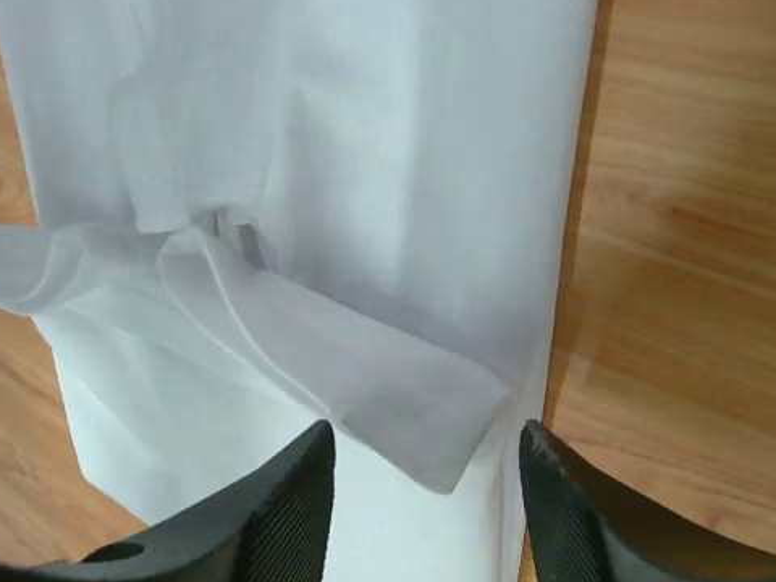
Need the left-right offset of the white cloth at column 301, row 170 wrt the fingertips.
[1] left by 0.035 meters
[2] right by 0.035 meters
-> [1]
